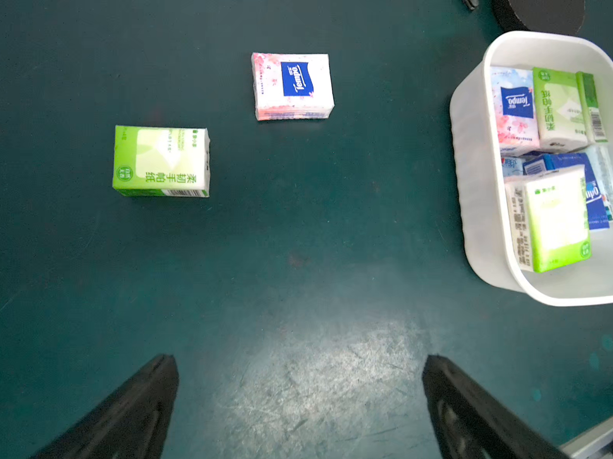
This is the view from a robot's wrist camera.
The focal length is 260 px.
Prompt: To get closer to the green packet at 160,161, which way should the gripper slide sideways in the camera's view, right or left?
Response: Left

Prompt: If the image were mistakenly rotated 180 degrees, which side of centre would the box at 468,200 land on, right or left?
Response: Left

